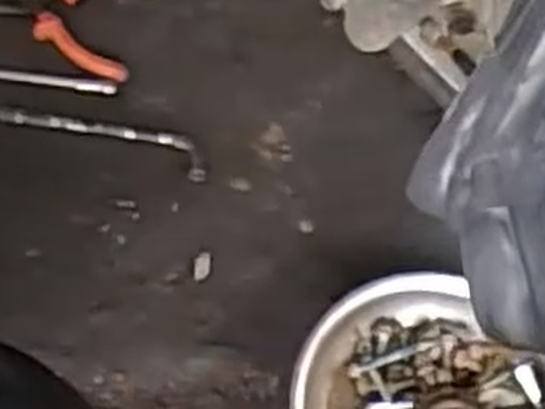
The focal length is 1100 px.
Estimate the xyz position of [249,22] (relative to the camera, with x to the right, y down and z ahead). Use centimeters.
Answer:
(-2.0, -15.7, 95.5)

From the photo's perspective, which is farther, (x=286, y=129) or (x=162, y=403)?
(x=286, y=129)

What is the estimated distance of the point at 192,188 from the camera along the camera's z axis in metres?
0.869

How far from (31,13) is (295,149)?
248mm

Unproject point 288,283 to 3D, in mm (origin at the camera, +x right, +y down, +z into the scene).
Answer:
(12, 60, 832)

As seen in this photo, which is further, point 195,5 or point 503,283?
point 195,5

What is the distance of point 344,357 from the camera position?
2.626 ft

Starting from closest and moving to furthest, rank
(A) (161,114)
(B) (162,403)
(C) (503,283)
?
1. (C) (503,283)
2. (B) (162,403)
3. (A) (161,114)

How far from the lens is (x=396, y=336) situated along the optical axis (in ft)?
2.673

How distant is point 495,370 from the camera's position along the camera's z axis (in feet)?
2.656

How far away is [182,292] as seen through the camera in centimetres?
82.6

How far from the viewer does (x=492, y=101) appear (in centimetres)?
30.3

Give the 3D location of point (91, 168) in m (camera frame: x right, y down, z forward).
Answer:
(-0.142, -0.028, 0.864)

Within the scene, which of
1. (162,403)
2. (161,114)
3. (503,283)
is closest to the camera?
(503,283)

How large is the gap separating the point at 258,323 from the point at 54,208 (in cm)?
18.1

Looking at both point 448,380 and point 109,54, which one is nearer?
point 448,380

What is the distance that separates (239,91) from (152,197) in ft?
0.385

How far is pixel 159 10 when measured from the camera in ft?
3.072

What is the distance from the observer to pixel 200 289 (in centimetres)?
82.7

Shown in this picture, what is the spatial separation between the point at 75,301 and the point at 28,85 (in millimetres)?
188

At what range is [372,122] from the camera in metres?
0.889

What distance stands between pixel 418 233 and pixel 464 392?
12.5cm

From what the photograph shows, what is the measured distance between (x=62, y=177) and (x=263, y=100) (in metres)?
0.174
